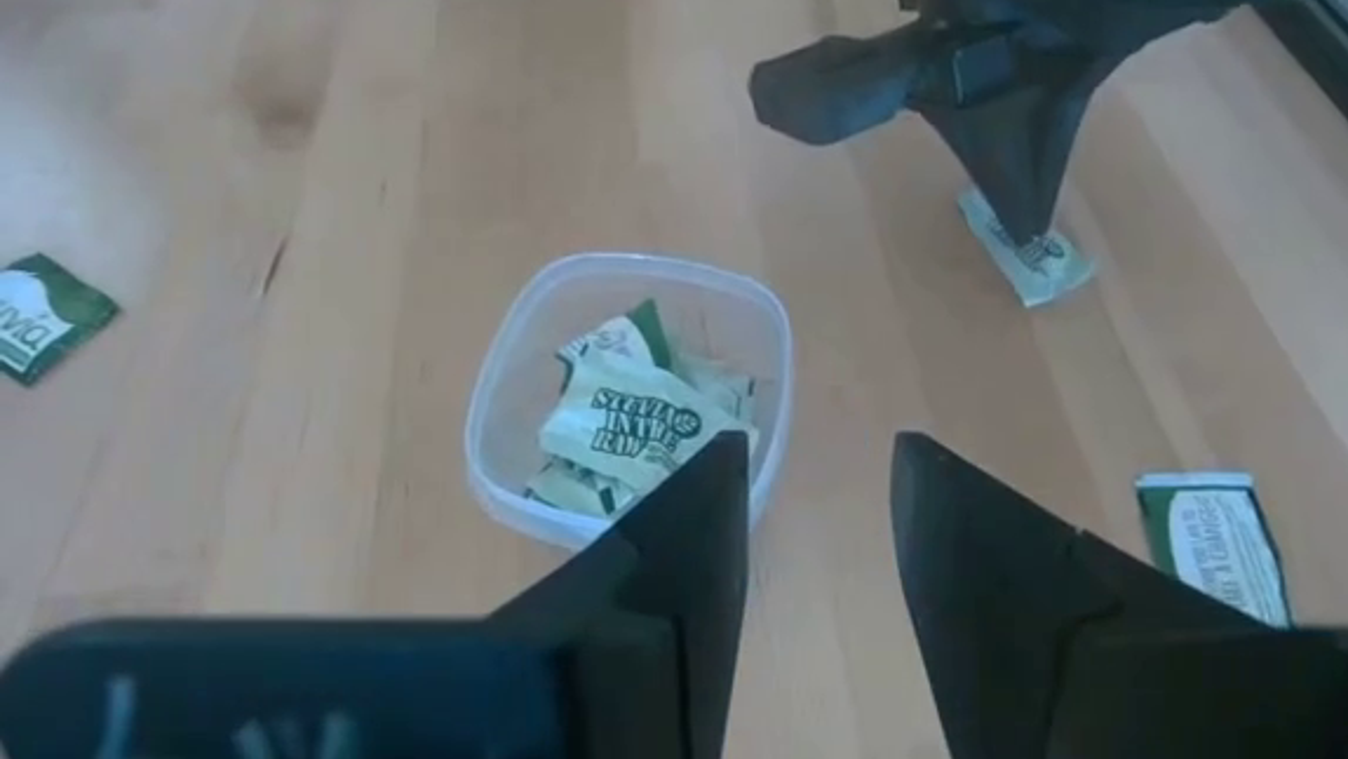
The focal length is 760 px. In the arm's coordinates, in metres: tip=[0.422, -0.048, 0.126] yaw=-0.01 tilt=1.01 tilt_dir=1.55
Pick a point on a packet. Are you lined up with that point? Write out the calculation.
Packet: pixel (635, 421)
Spot straight below the gripper: (780, 703)
Gap right in the image ≈ -0.043 m
Gap up in the image ≈ 0.066 m
Image right, in the arm's axes = (cos(yaw), sin(yaw)) = (cos(-0.01), sin(-0.01)) = (1.000, -0.010)
Image up, in the arm's axes = (-sin(yaw), cos(yaw)) = (0.010, 1.000)
Move = gap right · image right + gap up · image up = -0.043 · (1.000, -0.010) + 0.066 · (0.010, 1.000) = (-0.042, 0.066) m
Goal = tip + move = (0.422, -0.048) + (-0.042, 0.066) = (0.380, 0.018) m
Length of the move = √((-0.042)² + 0.066²) = 0.078 m
Lined up (within 0.02 m)? 0.078 ≥ 0.02, so no
